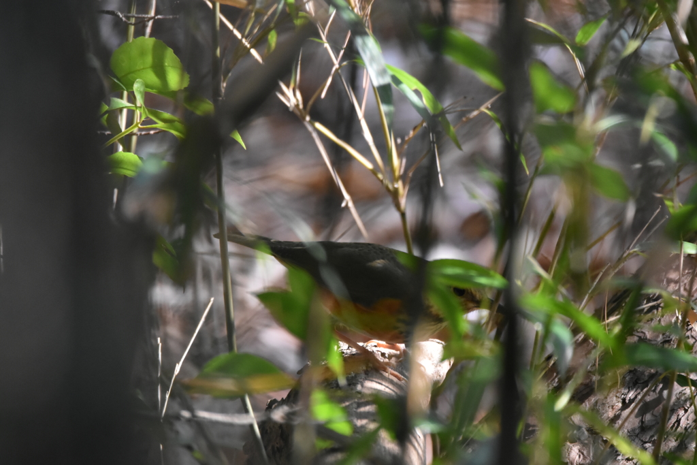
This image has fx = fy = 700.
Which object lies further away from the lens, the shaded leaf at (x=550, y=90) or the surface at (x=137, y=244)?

The shaded leaf at (x=550, y=90) is the farther one.

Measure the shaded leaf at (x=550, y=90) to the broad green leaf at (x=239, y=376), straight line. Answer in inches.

12.4 in

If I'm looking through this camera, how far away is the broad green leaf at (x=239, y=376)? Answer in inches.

I'd say 19.9 in.

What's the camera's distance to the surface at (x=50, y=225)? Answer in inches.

17.8 in, roughly.

